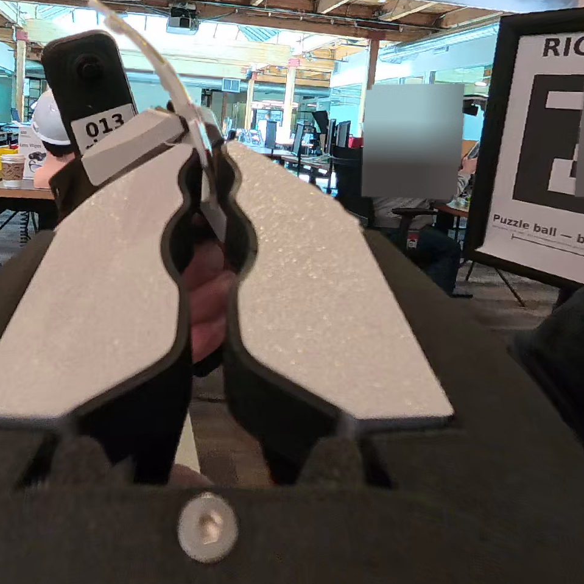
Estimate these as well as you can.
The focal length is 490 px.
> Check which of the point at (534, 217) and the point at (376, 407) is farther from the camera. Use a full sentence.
Given the point at (534, 217) and the point at (376, 407), the farther one from the lens is the point at (534, 217).
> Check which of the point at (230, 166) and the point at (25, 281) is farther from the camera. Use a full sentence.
Given the point at (230, 166) and the point at (25, 281), the farther one from the lens is the point at (230, 166).
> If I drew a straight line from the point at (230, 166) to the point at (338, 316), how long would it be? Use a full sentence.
Between the point at (230, 166) and the point at (338, 316), the distance is 4.9 centimetres.
